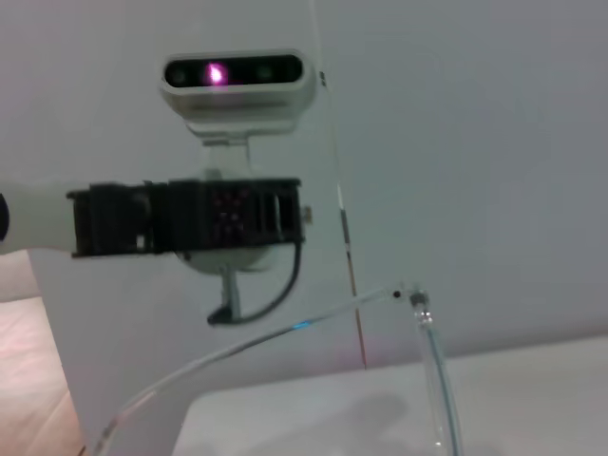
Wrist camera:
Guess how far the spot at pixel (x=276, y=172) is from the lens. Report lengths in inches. Close to 27.1 in.
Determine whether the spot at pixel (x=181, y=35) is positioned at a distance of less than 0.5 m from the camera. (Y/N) N
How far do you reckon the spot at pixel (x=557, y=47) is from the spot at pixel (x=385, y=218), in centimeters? 27.5 cm
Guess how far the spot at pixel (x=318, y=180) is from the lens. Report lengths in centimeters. That's 69.9 cm.
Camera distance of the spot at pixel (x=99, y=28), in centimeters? About 65.4 cm from the camera.
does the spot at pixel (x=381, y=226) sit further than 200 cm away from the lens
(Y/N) N
